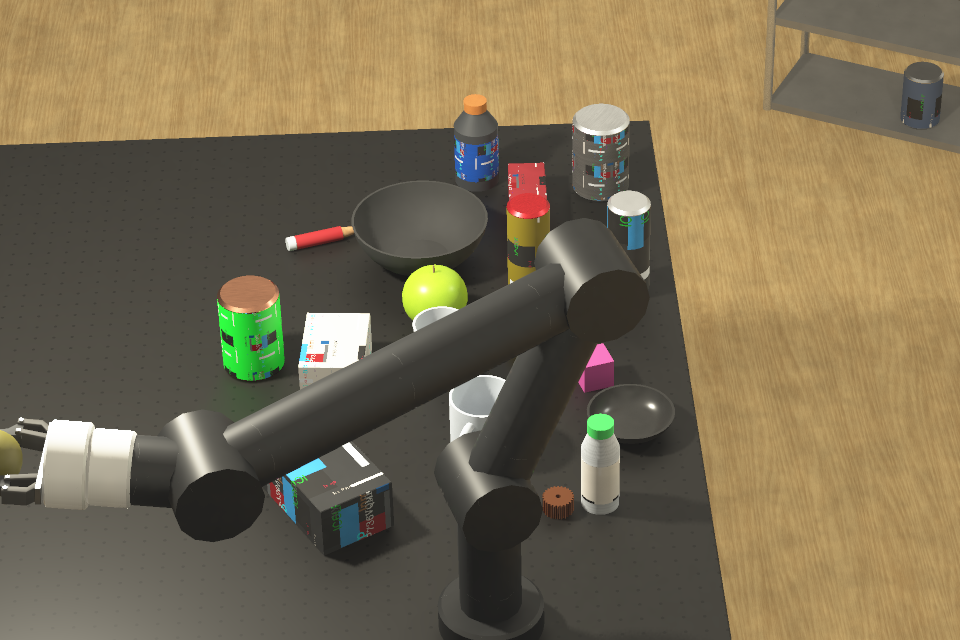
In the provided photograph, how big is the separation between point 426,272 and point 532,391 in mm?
627

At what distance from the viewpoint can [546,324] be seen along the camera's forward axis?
104.22 inches

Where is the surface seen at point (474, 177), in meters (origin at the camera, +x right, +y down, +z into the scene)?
(-0.007, -0.187, 3.573)

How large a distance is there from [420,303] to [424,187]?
0.25 m

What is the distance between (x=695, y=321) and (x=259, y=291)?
1602mm

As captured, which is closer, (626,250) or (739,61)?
(626,250)

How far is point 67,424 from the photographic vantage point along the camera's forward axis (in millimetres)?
2562

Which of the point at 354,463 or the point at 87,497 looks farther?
the point at 354,463

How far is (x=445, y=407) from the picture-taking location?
3.22 meters

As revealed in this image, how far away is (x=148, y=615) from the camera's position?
9.667ft

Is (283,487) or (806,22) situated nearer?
(283,487)

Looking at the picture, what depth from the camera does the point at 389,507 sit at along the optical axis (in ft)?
9.96

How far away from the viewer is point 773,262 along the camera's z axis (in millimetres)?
4836

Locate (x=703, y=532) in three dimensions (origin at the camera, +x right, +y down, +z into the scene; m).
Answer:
(0.250, 0.237, 3.035)

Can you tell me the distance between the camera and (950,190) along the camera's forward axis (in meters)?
5.00

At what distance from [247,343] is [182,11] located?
246.7cm

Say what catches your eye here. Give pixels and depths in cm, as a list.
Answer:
- can [251,328]: 321.9 cm
- marker [318,237]: 348.4 cm

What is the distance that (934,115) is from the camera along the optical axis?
512.6 cm
